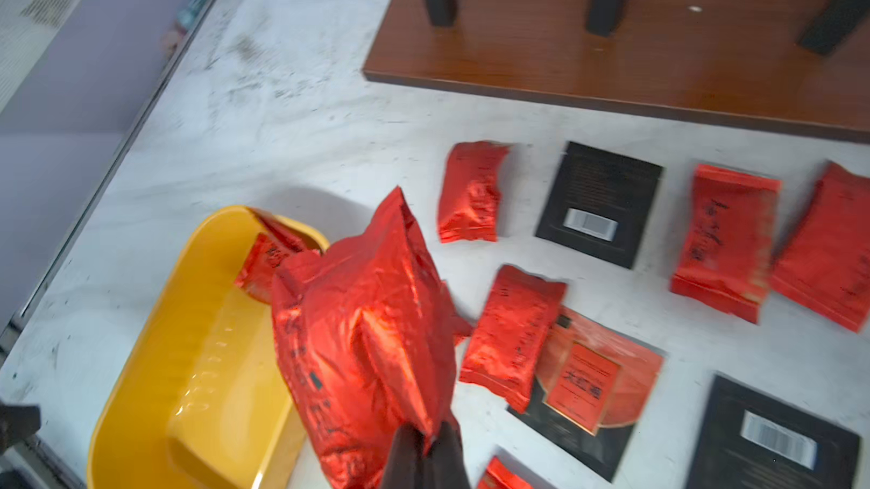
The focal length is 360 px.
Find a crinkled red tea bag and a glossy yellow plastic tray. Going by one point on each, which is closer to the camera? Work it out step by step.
Crinkled red tea bag: pixel (467, 207), depth: about 30.9 cm
Glossy yellow plastic tray: pixel (198, 436), depth: about 34.0 cm
Compare the depths: 30.9 < 34.0
Answer: crinkled red tea bag
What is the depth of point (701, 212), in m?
0.265
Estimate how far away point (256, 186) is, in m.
0.417
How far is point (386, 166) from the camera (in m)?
0.377
